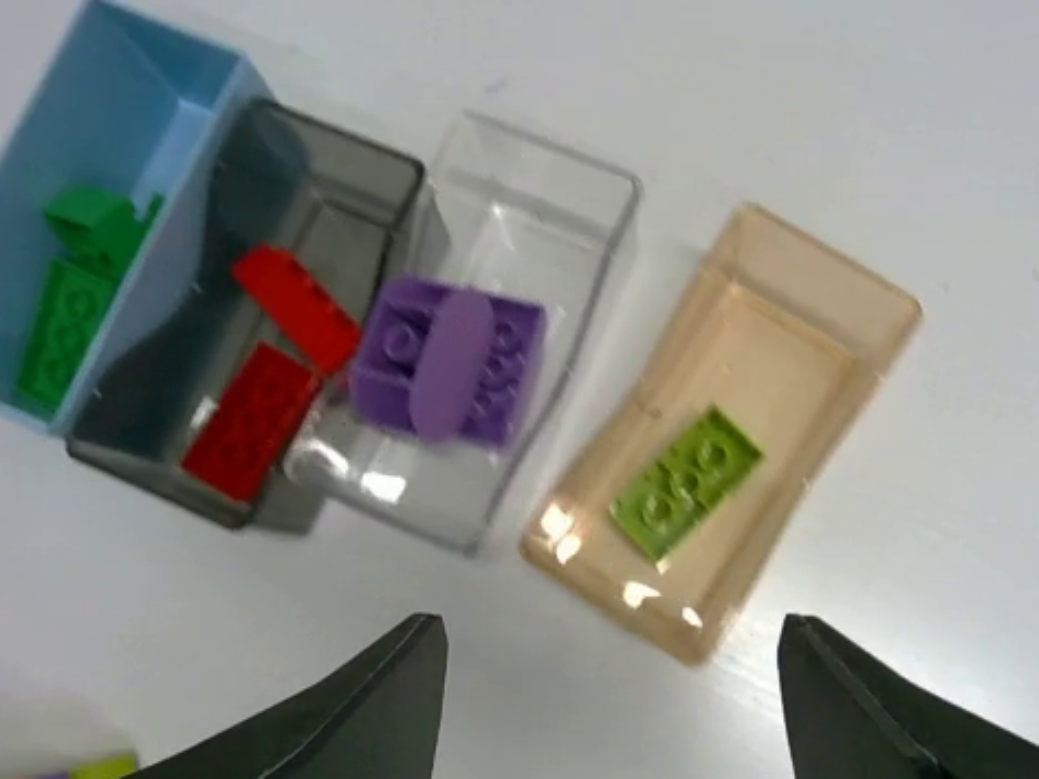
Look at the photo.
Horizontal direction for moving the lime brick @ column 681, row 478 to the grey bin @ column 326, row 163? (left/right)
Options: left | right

left

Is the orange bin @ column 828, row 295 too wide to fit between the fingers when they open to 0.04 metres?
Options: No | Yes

Yes

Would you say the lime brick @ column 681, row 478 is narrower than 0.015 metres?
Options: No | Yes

No

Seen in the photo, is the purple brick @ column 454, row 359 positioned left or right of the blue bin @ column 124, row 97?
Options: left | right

right

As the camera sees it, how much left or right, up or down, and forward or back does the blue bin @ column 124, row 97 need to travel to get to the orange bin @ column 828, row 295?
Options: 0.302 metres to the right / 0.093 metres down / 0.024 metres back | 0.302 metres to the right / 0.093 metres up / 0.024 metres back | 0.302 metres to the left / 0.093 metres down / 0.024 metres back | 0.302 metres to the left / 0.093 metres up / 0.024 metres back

0.302 metres to the right / 0.093 metres down / 0.024 metres back

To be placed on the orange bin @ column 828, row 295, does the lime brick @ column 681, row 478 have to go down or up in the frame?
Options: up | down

up

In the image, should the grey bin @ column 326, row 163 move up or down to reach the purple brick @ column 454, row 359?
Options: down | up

down

